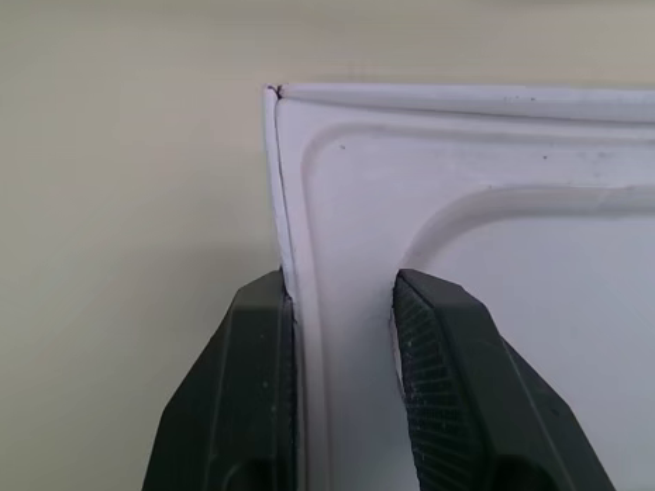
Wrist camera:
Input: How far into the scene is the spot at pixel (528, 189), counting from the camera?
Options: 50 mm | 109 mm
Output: 109 mm
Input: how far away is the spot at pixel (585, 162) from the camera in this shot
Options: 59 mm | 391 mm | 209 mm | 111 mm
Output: 111 mm
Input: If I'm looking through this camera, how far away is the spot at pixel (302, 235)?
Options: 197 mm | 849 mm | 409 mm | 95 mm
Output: 95 mm
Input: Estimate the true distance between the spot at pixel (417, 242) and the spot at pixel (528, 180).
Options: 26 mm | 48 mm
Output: 26 mm
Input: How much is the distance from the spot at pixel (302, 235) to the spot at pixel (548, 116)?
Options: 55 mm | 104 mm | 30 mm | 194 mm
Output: 55 mm
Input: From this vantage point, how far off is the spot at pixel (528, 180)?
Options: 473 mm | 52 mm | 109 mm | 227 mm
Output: 109 mm
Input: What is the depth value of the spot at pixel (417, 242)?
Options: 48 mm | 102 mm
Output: 102 mm
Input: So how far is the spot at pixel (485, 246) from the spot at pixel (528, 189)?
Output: 14 mm
